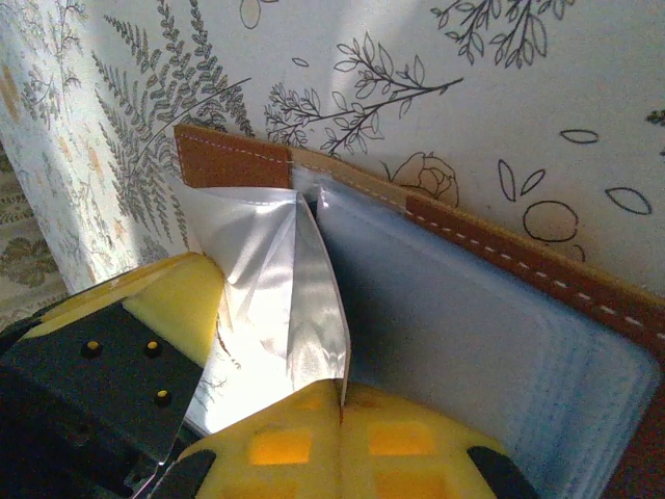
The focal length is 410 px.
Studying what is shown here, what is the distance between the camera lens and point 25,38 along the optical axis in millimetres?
246

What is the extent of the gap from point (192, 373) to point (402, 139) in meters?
0.107

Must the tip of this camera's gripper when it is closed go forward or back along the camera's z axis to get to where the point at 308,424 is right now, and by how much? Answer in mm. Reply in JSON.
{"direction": "back", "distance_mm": 22}

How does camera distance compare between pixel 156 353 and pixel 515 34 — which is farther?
pixel 156 353

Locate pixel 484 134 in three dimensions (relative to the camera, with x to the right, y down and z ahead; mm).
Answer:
(27, -20, 72)

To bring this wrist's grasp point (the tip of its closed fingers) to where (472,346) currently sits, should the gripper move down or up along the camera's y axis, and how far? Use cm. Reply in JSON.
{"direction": "up", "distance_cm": 1.7}

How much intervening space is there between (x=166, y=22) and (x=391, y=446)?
0.140 metres

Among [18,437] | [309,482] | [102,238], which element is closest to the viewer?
[309,482]

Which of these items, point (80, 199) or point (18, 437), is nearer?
point (18, 437)

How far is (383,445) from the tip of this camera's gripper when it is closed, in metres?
0.024

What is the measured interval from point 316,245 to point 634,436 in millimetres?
71

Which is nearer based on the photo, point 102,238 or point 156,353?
point 156,353

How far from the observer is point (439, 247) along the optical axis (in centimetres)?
7.8

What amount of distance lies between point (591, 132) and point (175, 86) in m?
0.131

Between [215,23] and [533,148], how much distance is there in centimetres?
9.4

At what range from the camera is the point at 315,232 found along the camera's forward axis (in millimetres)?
100

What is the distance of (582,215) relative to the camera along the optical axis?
66 mm

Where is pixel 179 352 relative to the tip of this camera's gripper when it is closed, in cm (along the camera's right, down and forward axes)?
(-5.5, 0.0, 4.5)

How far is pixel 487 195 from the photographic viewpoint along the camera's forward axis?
7.6cm

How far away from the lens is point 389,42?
0.258 ft

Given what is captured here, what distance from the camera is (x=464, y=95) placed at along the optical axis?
7.2 centimetres

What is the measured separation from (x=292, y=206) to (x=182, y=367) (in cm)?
7.3

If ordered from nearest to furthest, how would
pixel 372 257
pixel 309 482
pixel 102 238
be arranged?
pixel 309 482 → pixel 372 257 → pixel 102 238

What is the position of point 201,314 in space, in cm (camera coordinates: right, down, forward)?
(-4.9, 2.4, 14.9)

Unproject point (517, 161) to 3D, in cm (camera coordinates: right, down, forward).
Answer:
(3.2, -1.5, 7.0)

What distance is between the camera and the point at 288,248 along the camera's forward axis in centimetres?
11.7

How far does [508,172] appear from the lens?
7.2 cm
